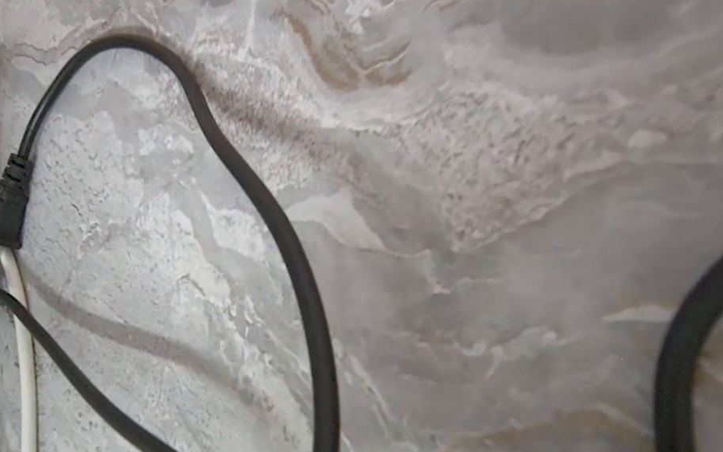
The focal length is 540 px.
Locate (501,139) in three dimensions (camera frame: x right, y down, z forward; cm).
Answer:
(2.8, -1.6, 12.3)

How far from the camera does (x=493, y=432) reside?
11.3 centimetres

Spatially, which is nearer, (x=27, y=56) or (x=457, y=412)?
(x=457, y=412)

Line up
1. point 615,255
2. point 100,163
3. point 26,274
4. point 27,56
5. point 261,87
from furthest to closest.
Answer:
point 27,56 → point 26,274 → point 100,163 → point 261,87 → point 615,255

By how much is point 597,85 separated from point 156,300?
0.138 m

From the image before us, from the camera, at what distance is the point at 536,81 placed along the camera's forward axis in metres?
0.122

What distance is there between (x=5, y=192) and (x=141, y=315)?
0.111m

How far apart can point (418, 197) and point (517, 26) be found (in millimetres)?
38

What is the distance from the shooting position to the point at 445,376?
120 millimetres

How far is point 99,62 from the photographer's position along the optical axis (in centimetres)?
21.6

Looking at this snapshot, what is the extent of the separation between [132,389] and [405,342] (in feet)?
0.352

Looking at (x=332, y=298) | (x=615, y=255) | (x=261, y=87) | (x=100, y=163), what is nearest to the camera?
(x=615, y=255)

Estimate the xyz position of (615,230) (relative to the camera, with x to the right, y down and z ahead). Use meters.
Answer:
(0.044, 0.002, 0.110)

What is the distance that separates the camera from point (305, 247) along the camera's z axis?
14.5cm

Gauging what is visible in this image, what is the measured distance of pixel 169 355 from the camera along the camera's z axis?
167 mm

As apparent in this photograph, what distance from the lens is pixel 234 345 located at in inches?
6.01

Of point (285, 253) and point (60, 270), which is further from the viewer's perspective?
point (60, 270)

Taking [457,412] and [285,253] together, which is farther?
[285,253]

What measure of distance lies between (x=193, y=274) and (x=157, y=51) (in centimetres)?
8.0

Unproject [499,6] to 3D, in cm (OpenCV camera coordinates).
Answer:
(2.7, -4.3, 12.8)

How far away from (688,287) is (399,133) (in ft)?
0.210

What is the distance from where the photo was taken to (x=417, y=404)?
12.2 cm

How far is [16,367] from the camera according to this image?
0.222 m
